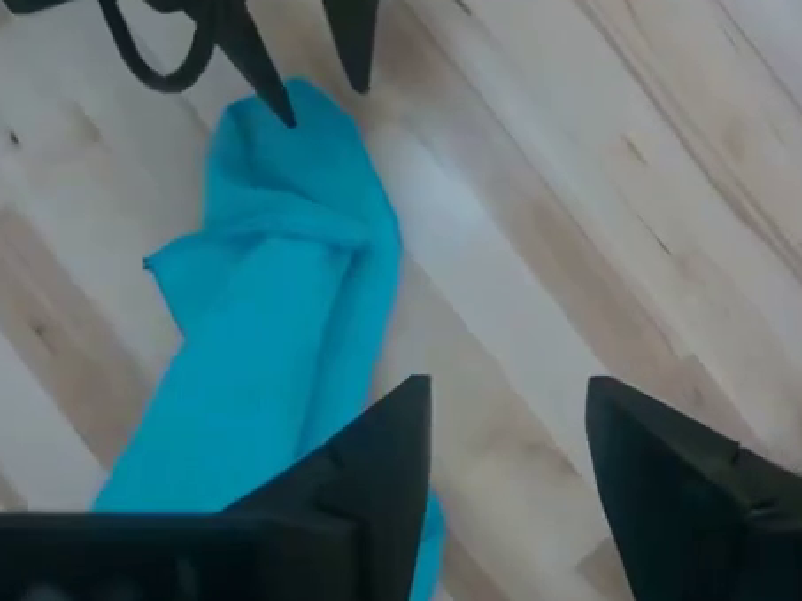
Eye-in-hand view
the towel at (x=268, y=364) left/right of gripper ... left
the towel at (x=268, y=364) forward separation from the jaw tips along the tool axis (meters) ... 0.124
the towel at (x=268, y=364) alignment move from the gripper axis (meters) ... 0.090 left; 0.058 down
